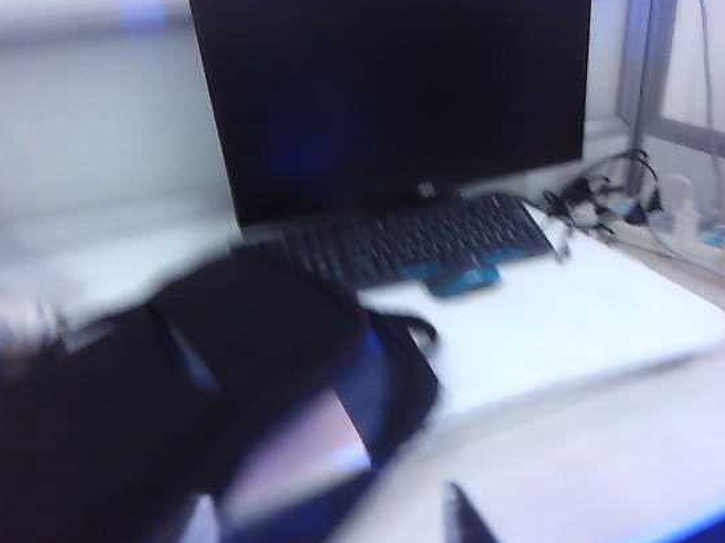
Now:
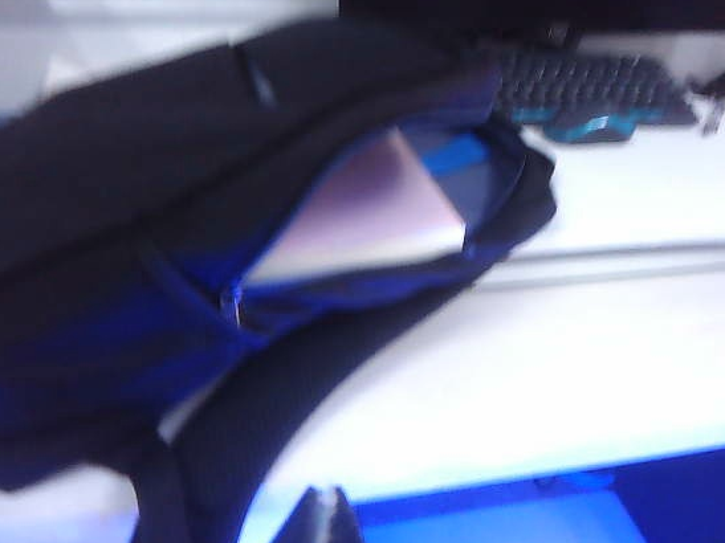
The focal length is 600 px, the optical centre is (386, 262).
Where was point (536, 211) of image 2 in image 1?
[421, 401]
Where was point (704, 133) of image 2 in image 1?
[559, 259]
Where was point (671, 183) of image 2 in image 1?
[534, 327]
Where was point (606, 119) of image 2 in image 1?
[475, 273]
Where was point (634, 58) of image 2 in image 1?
[494, 197]
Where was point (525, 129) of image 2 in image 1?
[413, 286]
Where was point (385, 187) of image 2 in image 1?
[296, 414]
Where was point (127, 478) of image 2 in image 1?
out of view
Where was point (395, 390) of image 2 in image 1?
out of view
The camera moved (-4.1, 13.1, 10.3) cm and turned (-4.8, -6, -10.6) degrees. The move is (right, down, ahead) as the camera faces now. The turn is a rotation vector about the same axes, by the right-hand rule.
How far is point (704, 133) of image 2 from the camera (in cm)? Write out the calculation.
In image 1: (559, 259)
Lens distortion: small
Without the rotation = (559, 259) rotated by (4.8, 6, 10.6) degrees = (632, 247)
Shift in y = 247 - 133 = 114 px
Pixels from centre = 247 - 262 = -15 px
Depth = (focal length * move down - pixels from centre * move ahead) / shift = (600 * 13.1 - (-15) * 10.3) / 114 = (7860 - (-154.5)) / 114 = 8014.5 / 114 = 70.3 cm
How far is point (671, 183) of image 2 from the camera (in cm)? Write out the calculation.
In image 1: (534, 327)
Lens distortion: small
Without the rotation = (534, 327) rotated by (4.8, 6, 10.6) degrees = (591, 311)
Shift in y = 311 - 183 = 128 px
Pixels from centre = 311 - 262 = 49 px
Depth = (focal length * move down - pixels from centre * move ahead) / shift = (600 * 13.1 - 49 * 10.3) / 128 = (7860 - 504.7) / 128 = 7355.3 / 128 = 57.5 cm
